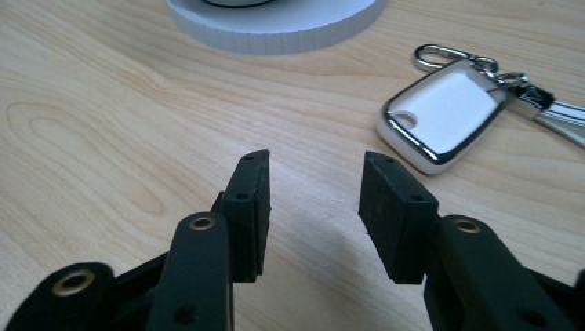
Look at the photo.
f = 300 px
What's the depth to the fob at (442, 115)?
Approx. 0.143 m
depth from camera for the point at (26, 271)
Approx. 0.123 m
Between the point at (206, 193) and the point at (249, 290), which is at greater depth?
The point at (206, 193)
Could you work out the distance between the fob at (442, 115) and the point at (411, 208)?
Approx. 0.090 m
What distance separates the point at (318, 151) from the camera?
Approx. 0.148 m
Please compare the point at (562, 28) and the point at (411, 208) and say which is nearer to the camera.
The point at (411, 208)
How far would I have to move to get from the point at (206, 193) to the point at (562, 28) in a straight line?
Approx. 0.245 m
